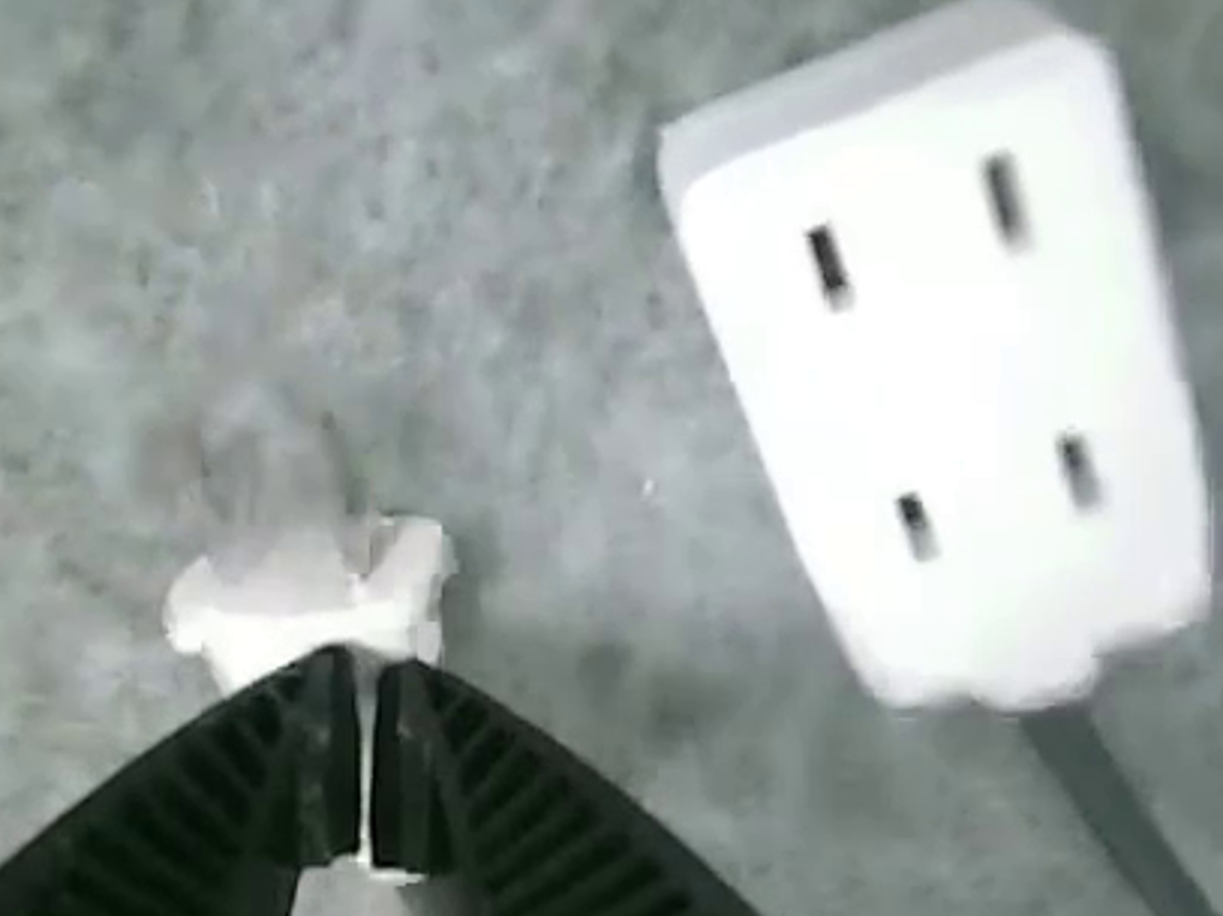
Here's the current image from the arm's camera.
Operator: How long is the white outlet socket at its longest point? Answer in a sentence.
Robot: The actual length of the white outlet socket is close to 53 mm.
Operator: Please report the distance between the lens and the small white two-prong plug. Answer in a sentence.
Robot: Looking through the camera, the small white two-prong plug is about 120 mm away.
